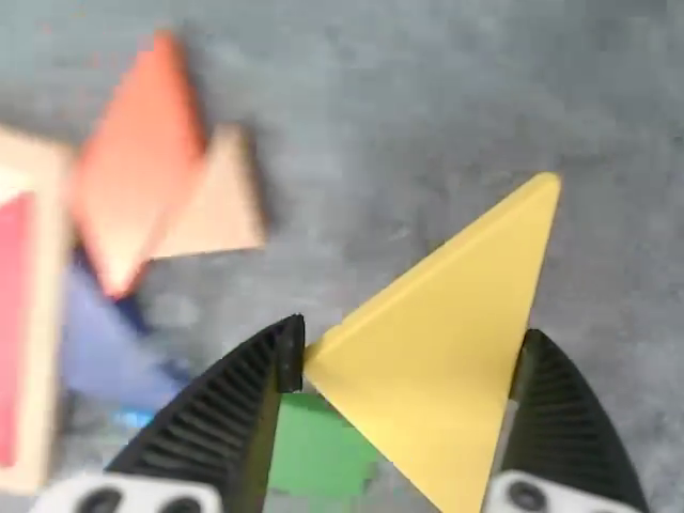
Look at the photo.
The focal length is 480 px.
Operator: How far is the yellow triangle seen at x=449, y=364 from where the picture was taken? Measure in centimetres.
Robot: 11.8
Operator: Relative to the camera, is the spot at x=613, y=267 nearer than the spot at x=401, y=329? Answer yes or no.
Robot: No.
Operator: What's the as-the-crow-flies distance from the yellow triangle seen at x=449, y=364 to the spot at x=79, y=294? Measure in centimetres.
Robot: 10.6
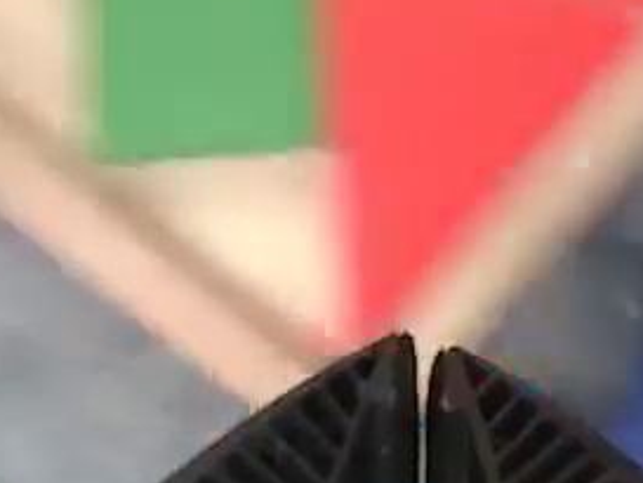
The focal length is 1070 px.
Operator: How far is the spot at x=274, y=389 from where the picture was taken? Measure in centimetres.
Robot: 16.8
Operator: What's the as-the-crow-flies distance from the spot at x=121, y=288 to the spot at x=274, y=389? Measure in centimetres.
Robot: 2.8
